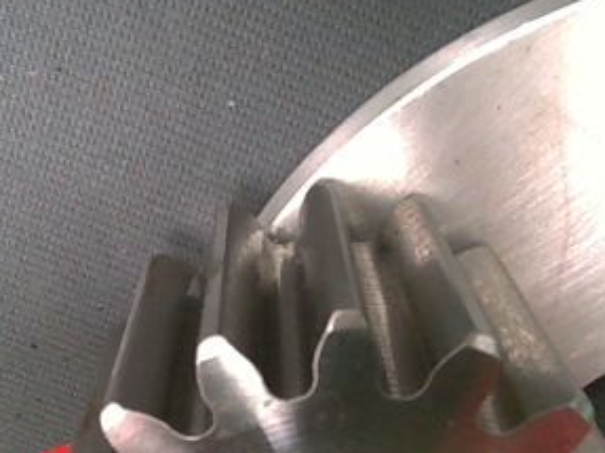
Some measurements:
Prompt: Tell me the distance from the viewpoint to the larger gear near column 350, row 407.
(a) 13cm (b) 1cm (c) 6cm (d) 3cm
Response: (c)

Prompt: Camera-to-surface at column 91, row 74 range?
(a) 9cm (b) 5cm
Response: (a)

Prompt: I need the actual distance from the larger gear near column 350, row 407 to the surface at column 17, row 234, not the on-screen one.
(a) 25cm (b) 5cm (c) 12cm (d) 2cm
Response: (b)

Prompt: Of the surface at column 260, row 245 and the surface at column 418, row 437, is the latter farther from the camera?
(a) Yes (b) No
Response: (b)

